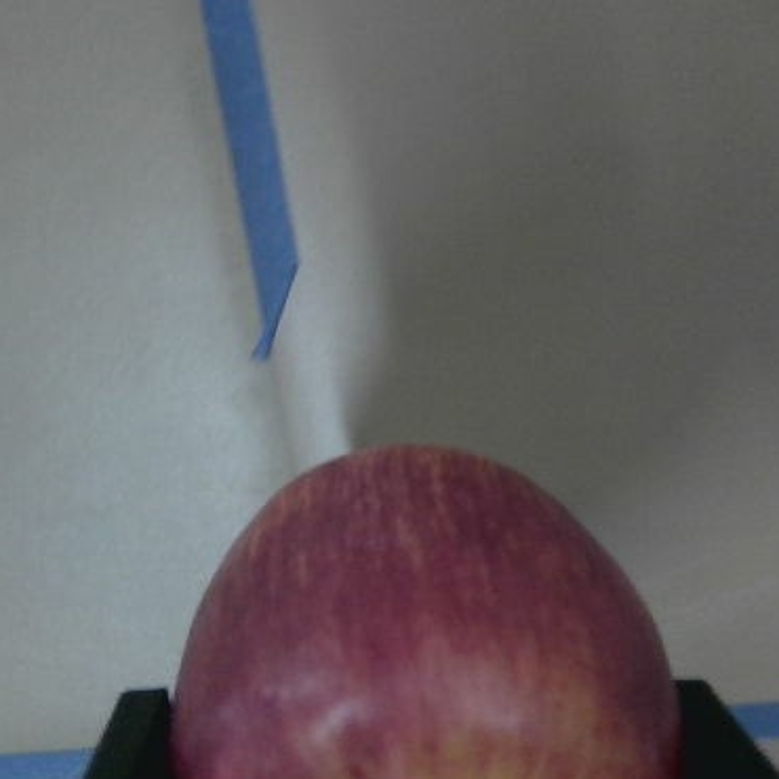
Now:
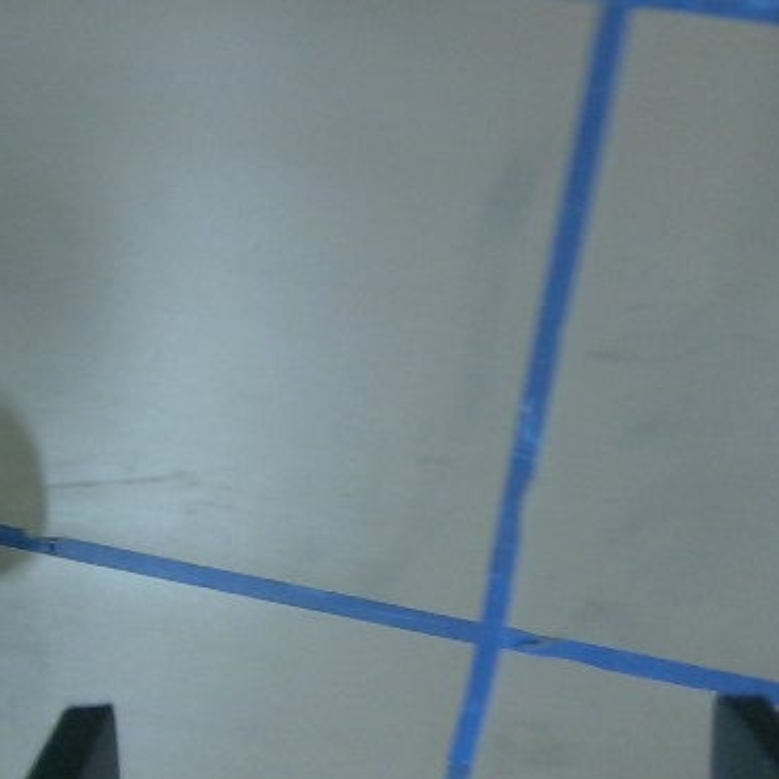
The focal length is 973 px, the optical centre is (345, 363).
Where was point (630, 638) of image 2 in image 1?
out of view
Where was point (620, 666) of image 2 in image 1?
out of view
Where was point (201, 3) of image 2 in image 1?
out of view
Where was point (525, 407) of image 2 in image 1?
out of view
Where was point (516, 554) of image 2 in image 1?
out of view
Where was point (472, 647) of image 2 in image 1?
out of view
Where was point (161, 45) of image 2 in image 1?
out of view
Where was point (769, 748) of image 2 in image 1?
on the gripper
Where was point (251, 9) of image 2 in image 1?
out of view
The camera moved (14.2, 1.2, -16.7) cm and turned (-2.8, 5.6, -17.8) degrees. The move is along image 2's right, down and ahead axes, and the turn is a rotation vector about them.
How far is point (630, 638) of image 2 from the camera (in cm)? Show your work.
Same point in image 1: out of view, so can't triangulate
Depth by eye ≈ 36.9 cm
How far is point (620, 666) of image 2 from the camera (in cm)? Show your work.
Same point in image 1: out of view, so can't triangulate
Depth by eye ≈ 37.3 cm
